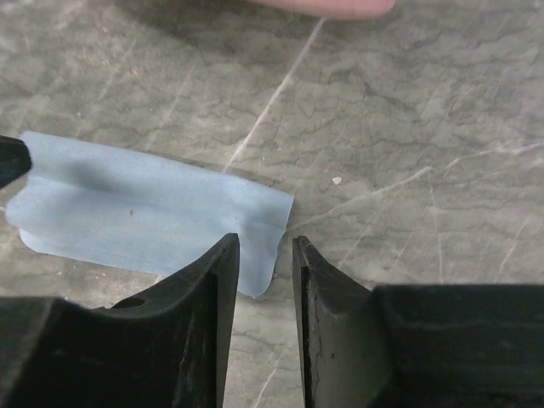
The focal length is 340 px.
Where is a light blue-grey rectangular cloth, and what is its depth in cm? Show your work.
Position in the image: (99, 204)
Edge pixels: (23, 188), (279, 241)
Apparent span = sqrt((279 - 23)**2 + (241 - 188)**2) = 261 px
Real span ~ 13.5 cm
Depth = focal length * real span / apparent span = 340 * 13.5 / 261 = 17.6 cm
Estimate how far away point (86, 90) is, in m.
0.17
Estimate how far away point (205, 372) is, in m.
0.09
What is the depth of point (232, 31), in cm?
16.5
